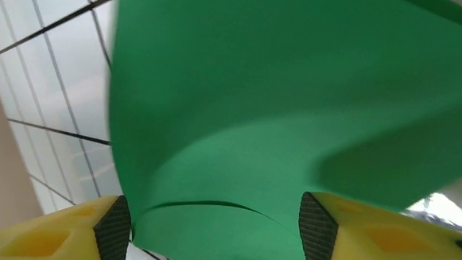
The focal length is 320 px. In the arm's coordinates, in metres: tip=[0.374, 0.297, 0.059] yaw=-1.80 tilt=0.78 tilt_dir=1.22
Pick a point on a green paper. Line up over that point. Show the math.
Green paper: pixel (360, 100)
Where the gripper would land: (281, 159)
Offset right in the image ≈ 0.023 m
Offset up in the image ≈ 0.029 m
Image right, in the arm's axes = (cos(yaw), sin(yaw)) = (cos(-1.80), sin(-1.80)) = (-0.227, -0.974)
Image up, in the arm's axes = (-sin(yaw), cos(yaw)) = (0.974, -0.227)
Move = offset right × image right + offset up × image up = 0.023 × (-0.227, -0.974) + 0.029 × (0.974, -0.227) = (0.023, -0.029) m
Target = tip + move = (0.374, 0.297) + (0.023, -0.029) = (0.397, 0.268) m
Length of the move = √(0.023² + (-0.029)²) = 0.037 m
Lined up to begin with (within 0.02 m)? 0.037 ≥ 0.02, so no
